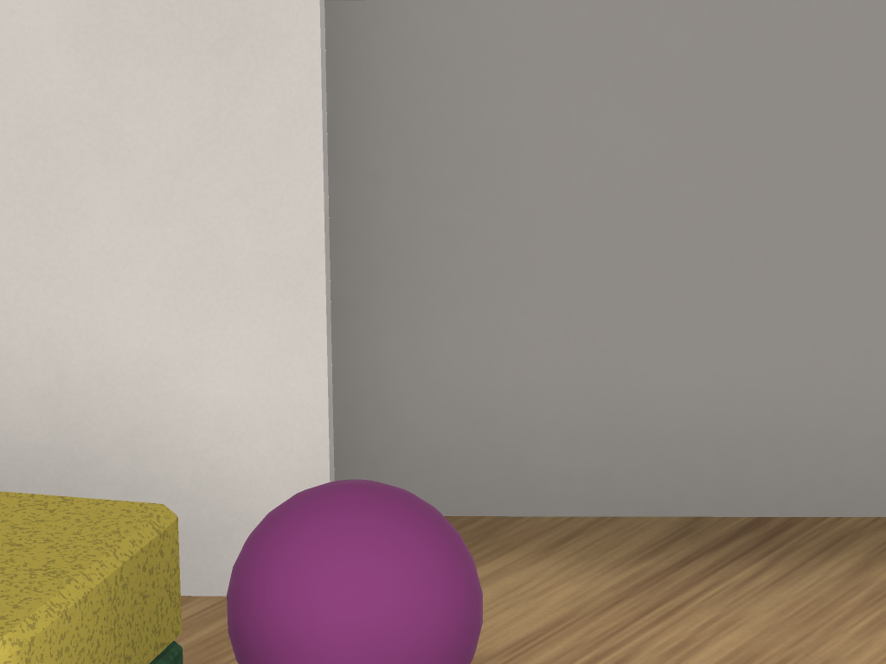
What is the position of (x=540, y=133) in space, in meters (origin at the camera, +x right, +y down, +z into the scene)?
(0.017, -0.035, 0.500)

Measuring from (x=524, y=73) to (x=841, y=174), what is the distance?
5.9cm

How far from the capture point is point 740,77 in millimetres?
496

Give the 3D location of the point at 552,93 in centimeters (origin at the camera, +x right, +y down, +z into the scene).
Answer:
(1.9, -4.2, 49.8)

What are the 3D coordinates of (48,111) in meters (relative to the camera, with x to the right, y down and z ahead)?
(-0.068, -0.038, 0.486)

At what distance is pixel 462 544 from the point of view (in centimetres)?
43.6

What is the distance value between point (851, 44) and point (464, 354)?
8.8 cm

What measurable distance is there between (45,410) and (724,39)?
0.446 ft

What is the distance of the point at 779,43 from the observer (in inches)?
19.48

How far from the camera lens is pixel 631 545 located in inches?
20.91

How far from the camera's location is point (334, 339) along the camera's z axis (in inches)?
20.11

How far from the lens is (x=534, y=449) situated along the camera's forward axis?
1.688ft

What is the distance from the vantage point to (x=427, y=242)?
0.506 metres

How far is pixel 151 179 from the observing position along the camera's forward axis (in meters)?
0.488

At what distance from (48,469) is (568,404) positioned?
0.094m

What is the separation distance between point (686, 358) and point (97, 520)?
117 millimetres

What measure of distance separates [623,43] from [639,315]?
49mm

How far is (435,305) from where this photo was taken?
0.509 metres
